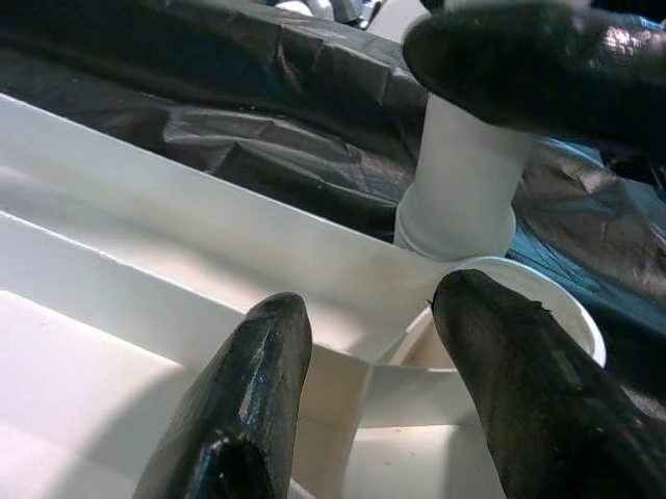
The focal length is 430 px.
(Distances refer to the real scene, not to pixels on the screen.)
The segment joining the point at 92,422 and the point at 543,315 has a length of 12 cm.
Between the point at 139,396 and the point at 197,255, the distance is 8 cm.
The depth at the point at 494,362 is 7 cm.
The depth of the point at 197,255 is 19 cm.
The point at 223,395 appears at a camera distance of 6 cm.
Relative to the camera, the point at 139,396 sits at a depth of 13 cm.
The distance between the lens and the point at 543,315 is 8 cm.
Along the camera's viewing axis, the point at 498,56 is 10 cm out.
